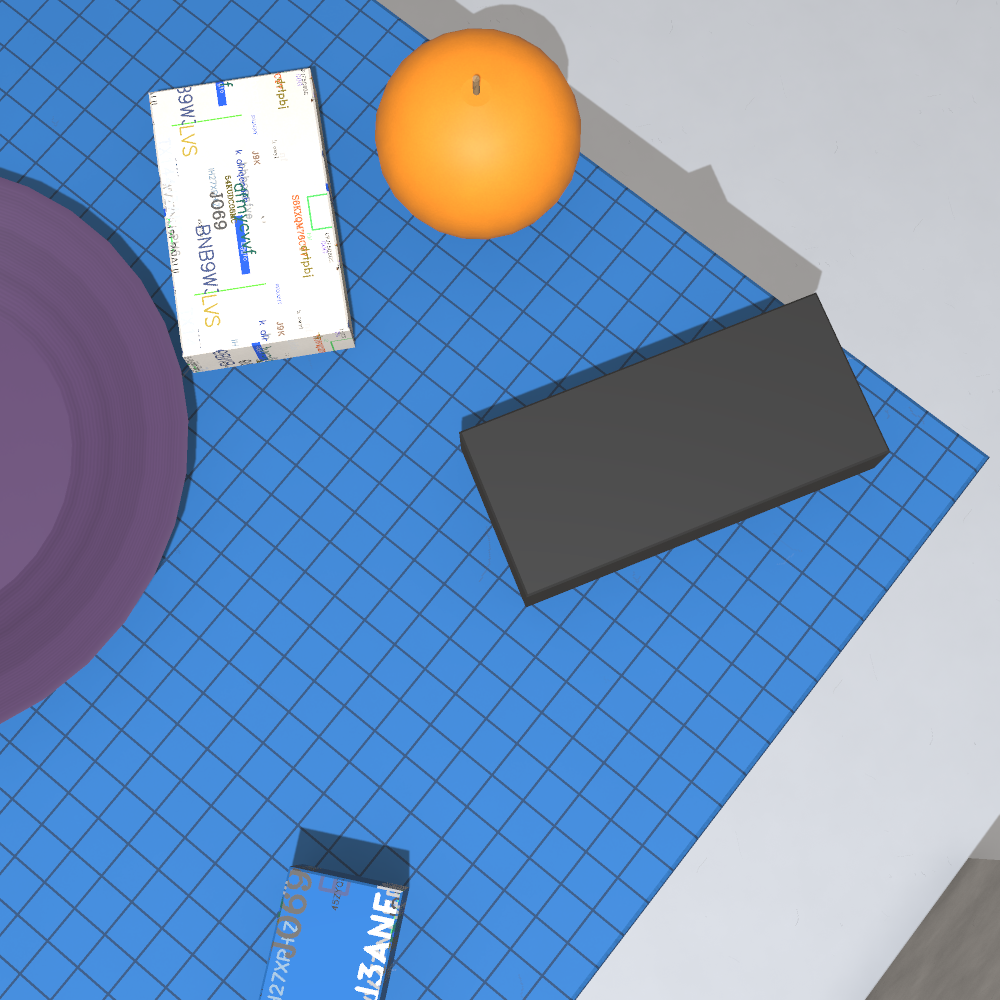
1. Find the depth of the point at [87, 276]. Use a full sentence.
The distance from the camera to the point at [87, 276] is 0.604 m.
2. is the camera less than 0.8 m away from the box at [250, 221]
Yes
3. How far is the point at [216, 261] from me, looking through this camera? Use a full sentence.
From the viewpoint of this photo, the point at [216, 261] is 0.599 m away.
